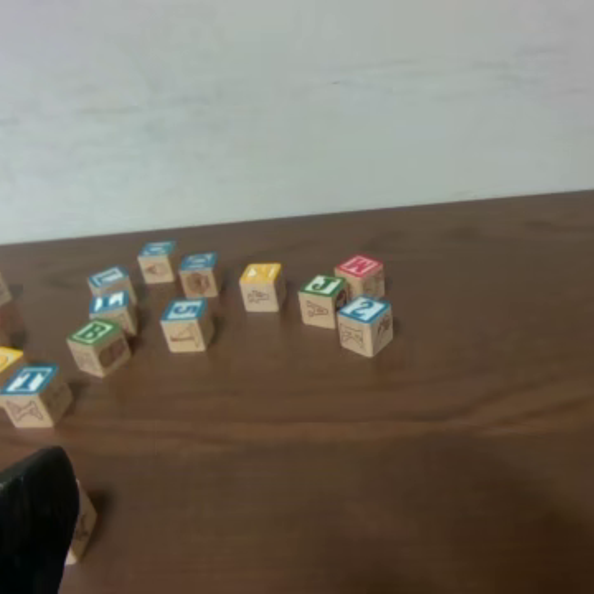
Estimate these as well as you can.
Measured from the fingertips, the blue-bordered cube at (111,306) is 39 cm away.
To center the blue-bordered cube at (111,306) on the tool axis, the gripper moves 18 cm to the left and 12 cm down.
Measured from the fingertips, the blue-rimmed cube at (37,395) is 32 cm away.
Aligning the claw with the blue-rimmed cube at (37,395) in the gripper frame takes 19 cm to the left and 13 cm down.
